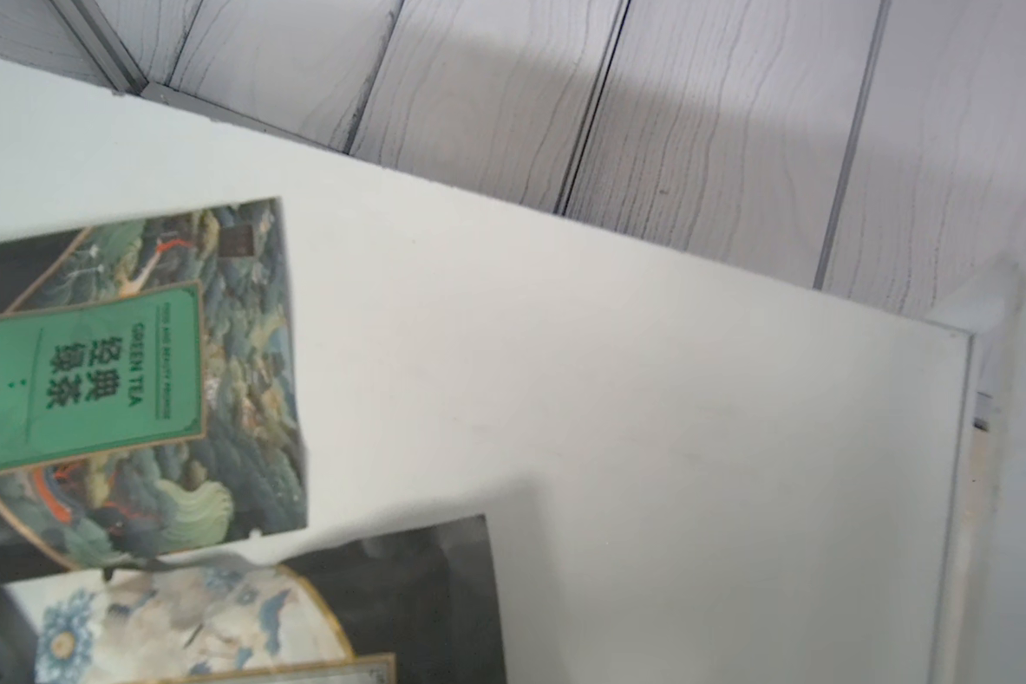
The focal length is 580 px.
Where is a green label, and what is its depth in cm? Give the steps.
Location: (81, 375)
Opposite edges: (63, 307), (88, 454)
Size in pixels = √((88 - 63)² + (454 - 307)²) = 149 px
Actual size ≈ 3.5 cm
Distance = focal length × actual size / size in pixels = 580 × 3.5 / 149 = 13.6 cm
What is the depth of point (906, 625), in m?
0.105
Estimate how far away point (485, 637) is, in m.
0.102
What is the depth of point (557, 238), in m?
0.137
